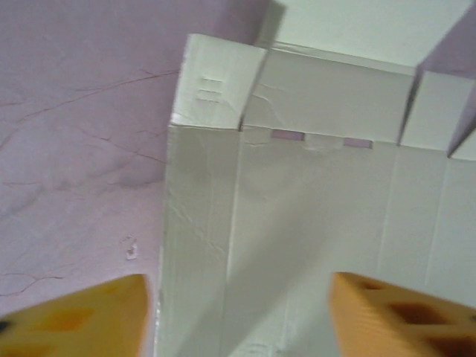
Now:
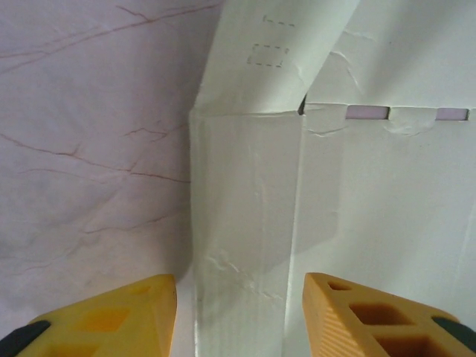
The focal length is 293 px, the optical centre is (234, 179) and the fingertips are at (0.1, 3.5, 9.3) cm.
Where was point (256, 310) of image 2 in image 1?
[204, 254]
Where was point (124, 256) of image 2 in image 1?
[127, 202]
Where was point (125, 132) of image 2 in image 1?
[136, 131]
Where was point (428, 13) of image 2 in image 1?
[326, 76]
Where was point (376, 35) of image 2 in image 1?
[287, 88]
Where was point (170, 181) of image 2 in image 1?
[158, 162]
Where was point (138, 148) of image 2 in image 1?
[142, 140]
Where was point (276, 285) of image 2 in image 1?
[219, 240]
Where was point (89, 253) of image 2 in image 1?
[108, 196]
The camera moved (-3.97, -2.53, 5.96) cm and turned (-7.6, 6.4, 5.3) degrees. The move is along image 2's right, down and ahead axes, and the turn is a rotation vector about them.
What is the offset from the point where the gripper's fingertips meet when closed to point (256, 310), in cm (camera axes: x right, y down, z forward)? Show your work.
In image 1: (204, 254)
Lens distortion: small
Corrected for the turn = (204, 254) rotated by (7.6, -6.4, -5.3) degrees = (177, 219)
Shift in y = 219 - 310 = -91 px
Pixels from centre = 219 - 179 = 40 px
Depth = (focal length * move down - pixels from centre * move ahead) / shift = (293 * (-2.53) - 40 * 5.96) / (-91) = (-741.29 - 238.4) / (-91) = -979.69 / (-91) = 10.8 cm
Right of the camera = (x - centre x) * depth / focal length = (256 - 234) * 10.8 / 293 = 0.8 cm
Down from the camera = (y - centre y) * depth / focal length = (310 - 179) * 10.8 / 293 = 4.8 cm
From the fingertips = (right, down, depth) - fingertips = (0.8, 4.8, 10.8) - (0.1, 3.5, 9.3) = (0.7, 1.3, 1.5) cm
Is that point where the fingertips would close? no
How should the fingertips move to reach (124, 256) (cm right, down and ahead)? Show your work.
In image 1: (127, 202)
Lens distortion: small
Corrected for the turn = (127, 202) rotated by (7.6, -6.4, -5.3) degrees = (90, 175)
Shift in y = 175 - 256 = -81 px
Pixels from centre = 175 - 179 = -4 px
Depth = (focal length * move down - pixels from centre * move ahead) / shift = (293 * (-2.53) - (-4) * 5.96) / (-81) = (-741.29 - (-23.84)) / (-81) = -717.45 / (-81) = 8.9 cm
Right of the camera = (x - centre x) * depth / focal length = (124 - 234) * 8.9 / 293 = -3.3 cm
Down from the camera = (y - centre y) * depth / focal length = (256 - 179) * 8.9 / 293 = 2.3 cm
From the fingertips = (right, down, depth) - fingertips = (-3.3, 2.3, 8.9) - (0.1, 3.5, 9.3) = (-3.4, -1.2, -0.4) cm
Is that point where the fingertips would close? maybe
